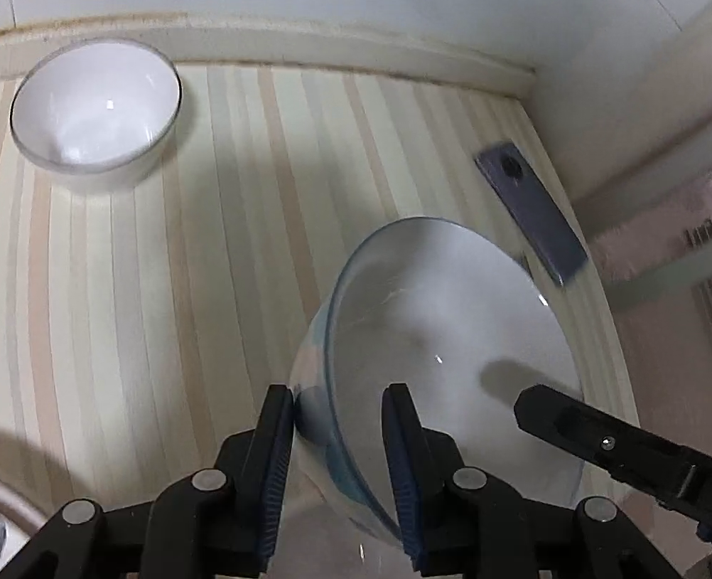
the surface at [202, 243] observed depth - 27 centimetres
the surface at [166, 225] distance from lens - 27 centimetres
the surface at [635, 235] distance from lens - 48 centimetres
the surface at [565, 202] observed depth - 45 centimetres
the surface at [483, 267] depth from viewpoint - 16 centimetres
